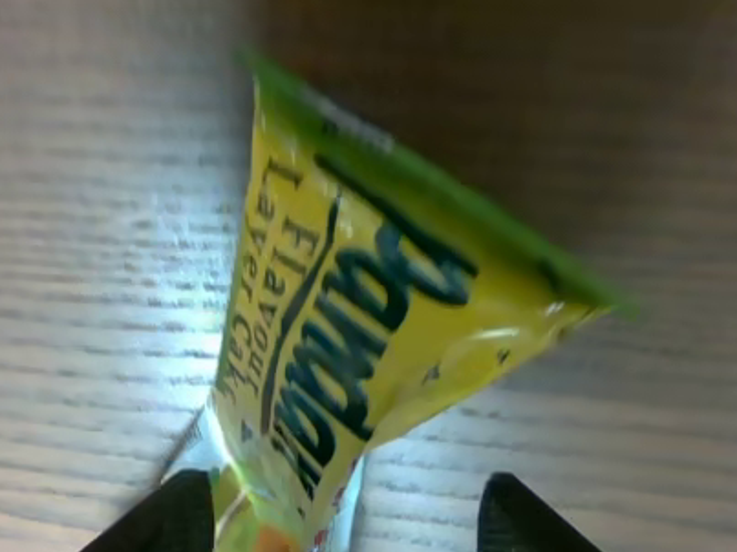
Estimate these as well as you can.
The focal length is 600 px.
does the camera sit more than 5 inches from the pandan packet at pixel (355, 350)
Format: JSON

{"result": false}

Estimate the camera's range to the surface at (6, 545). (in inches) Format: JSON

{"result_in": 5.3}

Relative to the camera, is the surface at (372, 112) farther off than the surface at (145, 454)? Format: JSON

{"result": false}

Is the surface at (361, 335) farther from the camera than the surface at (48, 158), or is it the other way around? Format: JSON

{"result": "surface at (48, 158)"}

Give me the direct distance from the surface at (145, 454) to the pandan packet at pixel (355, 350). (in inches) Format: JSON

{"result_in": 2.9}

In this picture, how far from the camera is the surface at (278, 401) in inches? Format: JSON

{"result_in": 3.2}

